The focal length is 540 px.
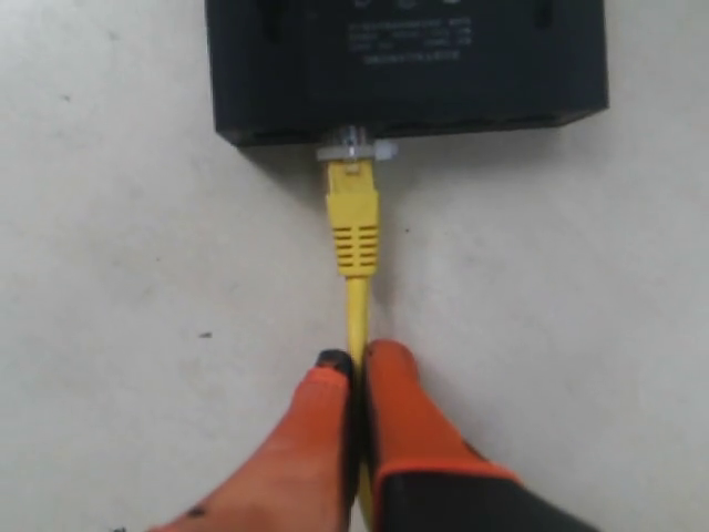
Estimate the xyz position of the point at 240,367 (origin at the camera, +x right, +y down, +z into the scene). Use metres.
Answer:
(-0.028, 0.031, 0.136)

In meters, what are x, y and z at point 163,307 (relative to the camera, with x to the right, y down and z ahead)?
(-0.046, 0.016, 0.134)

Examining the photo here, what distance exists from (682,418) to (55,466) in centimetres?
15.9

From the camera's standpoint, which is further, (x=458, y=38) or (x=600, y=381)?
(x=600, y=381)

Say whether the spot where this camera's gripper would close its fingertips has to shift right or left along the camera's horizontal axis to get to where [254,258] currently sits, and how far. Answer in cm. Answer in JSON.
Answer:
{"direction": "left", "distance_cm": 2.6}

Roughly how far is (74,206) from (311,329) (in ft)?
0.21

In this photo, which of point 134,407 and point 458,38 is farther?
point 134,407

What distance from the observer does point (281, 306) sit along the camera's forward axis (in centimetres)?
13.6

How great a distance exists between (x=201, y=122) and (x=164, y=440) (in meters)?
0.08

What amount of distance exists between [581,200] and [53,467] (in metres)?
0.15

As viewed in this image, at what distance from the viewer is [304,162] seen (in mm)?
136

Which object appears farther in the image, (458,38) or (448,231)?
(448,231)

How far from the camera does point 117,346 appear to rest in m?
0.13

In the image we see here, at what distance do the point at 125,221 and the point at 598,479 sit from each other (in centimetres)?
13.7

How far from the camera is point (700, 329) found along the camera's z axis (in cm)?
14.5

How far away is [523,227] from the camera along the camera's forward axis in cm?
14.1

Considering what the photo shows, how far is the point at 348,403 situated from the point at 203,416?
5.7 centimetres

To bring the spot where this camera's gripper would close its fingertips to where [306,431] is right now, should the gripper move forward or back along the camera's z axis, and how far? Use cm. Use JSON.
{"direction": "back", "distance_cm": 3.8}

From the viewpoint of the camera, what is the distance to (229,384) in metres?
0.14

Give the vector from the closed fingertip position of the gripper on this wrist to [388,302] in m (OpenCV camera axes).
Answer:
(0.007, -0.019, 0.018)

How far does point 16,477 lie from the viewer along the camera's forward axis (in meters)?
0.13

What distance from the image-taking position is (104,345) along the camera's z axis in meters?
0.13

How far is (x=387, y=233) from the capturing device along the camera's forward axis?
0.14m

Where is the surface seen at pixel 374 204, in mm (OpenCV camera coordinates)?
(5, -8, 117)

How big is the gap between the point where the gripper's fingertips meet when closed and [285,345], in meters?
0.03
